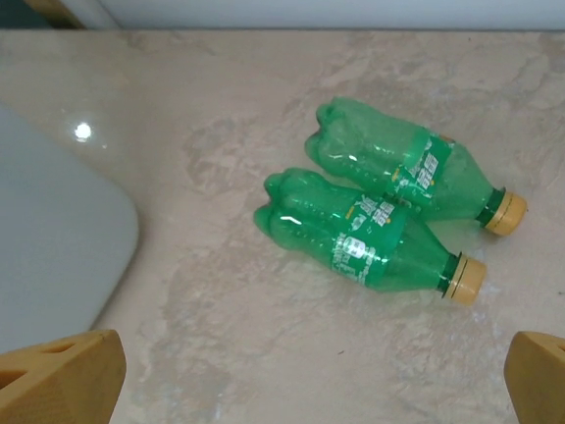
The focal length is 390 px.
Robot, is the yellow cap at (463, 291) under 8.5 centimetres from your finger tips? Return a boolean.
False
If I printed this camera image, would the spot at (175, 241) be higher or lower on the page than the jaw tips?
In the camera image, the spot at (175, 241) appears higher than the jaw tips.
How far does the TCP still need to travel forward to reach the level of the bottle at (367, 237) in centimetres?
To be level with the bottle at (367, 237), the gripper must still advance 14.1 centimetres.
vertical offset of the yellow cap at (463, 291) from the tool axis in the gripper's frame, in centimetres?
The TCP, moving up or down in the gripper frame to center on the yellow cap at (463, 291), needs to go 7.8 centimetres down.
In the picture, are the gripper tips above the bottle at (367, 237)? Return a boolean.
False.
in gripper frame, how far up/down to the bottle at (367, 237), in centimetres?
In gripper coordinates, the vertical correction needed to align with the bottle at (367, 237) is 5.2 centimetres down.
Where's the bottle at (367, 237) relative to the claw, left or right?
Relative to my fingers, the bottle at (367, 237) is on my right.
